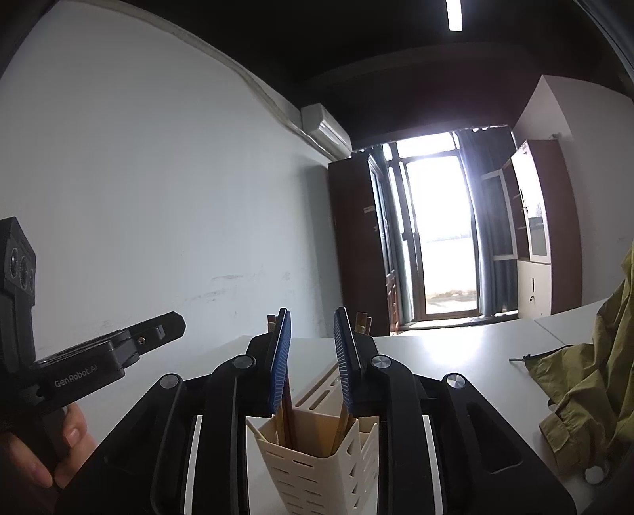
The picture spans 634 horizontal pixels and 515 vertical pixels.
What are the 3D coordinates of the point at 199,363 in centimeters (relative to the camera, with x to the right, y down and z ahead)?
(-40.5, 35.1, 71.2)

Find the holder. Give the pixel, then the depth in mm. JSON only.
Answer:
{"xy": [317, 464], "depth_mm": 130}

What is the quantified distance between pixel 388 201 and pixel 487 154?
1491 millimetres

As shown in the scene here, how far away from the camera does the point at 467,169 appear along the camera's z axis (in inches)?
95.39

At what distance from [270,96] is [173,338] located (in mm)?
1897

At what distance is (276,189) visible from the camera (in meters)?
1.51

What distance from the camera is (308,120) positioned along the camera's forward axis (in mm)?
1915

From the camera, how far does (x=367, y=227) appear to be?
2.16m

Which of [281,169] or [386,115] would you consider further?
[386,115]

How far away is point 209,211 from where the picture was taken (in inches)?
39.37

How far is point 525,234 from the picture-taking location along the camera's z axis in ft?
5.89

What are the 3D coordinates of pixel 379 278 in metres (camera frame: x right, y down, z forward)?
(0.555, 0.161, 2.162)

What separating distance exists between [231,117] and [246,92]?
1.040 feet

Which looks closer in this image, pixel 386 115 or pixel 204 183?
pixel 204 183

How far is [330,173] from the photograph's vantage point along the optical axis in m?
2.28

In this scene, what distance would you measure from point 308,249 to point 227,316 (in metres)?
0.92

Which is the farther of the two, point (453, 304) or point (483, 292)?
point (453, 304)

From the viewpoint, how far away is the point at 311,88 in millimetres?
2100
